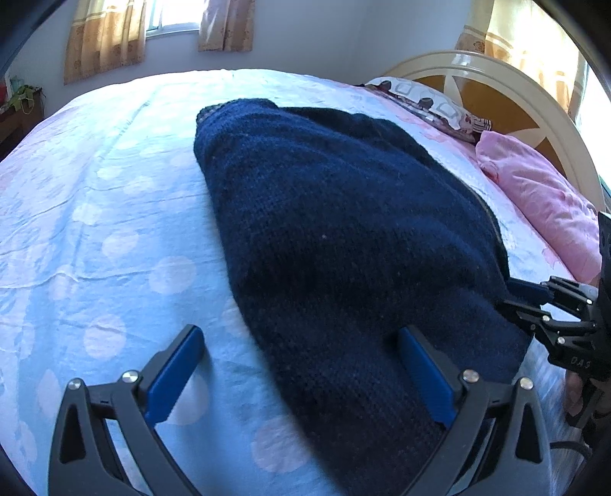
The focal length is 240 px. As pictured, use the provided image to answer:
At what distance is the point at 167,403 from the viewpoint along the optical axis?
63 millimetres

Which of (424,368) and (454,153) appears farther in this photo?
(454,153)

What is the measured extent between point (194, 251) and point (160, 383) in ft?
0.28

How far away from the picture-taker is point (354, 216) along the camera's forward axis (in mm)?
117

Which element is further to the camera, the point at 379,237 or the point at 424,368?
the point at 379,237

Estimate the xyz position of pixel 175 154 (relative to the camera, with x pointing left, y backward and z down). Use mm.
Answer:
(126, -197, -108)

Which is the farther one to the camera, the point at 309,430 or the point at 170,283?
the point at 170,283

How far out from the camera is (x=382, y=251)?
0.12m

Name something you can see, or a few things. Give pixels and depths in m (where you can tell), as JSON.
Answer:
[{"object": "cream curved headboard", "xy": [508, 79]}, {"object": "pink crumpled pillow", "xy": [542, 198]}, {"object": "compact bundle mid-bed", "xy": [95, 228]}, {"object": "patterned pillow", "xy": [431, 102], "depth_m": 0.619}]

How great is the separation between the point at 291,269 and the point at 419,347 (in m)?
0.07

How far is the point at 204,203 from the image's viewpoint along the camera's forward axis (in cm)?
16.0

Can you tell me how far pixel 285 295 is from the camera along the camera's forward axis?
0.10 m

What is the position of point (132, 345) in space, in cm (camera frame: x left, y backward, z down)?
(8.4, -9.0, 4.4)

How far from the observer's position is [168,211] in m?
0.15

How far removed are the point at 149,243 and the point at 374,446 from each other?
0.546 feet

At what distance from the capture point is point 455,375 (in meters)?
0.06

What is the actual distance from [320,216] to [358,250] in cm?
2.5

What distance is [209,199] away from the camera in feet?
0.54
